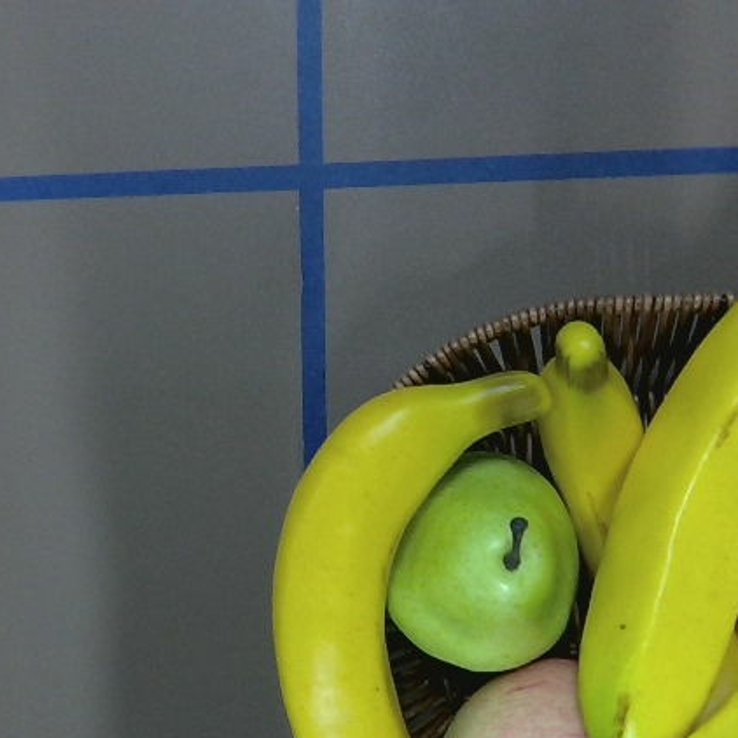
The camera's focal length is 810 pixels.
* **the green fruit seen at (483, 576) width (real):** 60 mm
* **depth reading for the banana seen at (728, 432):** 246 mm
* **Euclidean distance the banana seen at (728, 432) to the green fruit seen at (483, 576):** 87 mm
